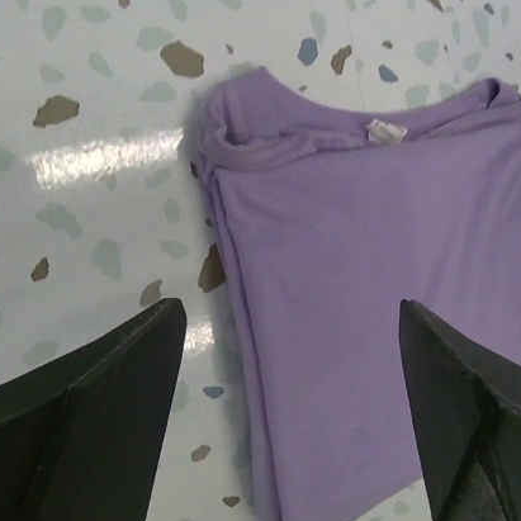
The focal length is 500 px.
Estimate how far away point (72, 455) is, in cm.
7.8
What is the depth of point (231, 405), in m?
0.259
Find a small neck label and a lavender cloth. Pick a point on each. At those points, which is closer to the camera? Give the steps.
Small neck label: at (383, 132), depth ≈ 29.3 cm
Lavender cloth: at (339, 227), depth ≈ 26.6 cm
Compare the depths: 26.6 < 29.3
Closer to the camera: lavender cloth
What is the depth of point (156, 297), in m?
0.235
